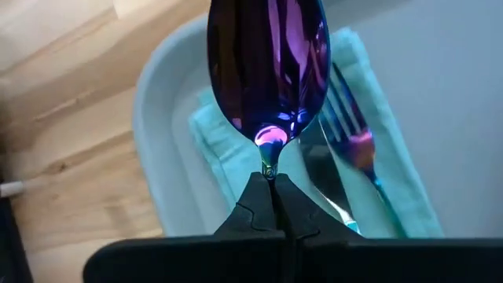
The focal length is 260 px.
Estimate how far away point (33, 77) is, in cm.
22.3
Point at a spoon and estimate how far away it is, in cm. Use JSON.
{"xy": [269, 42], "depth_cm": 9.0}
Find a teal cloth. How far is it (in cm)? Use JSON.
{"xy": [395, 170], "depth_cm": 15.8}
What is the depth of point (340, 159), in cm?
16.2
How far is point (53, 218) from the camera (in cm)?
22.6
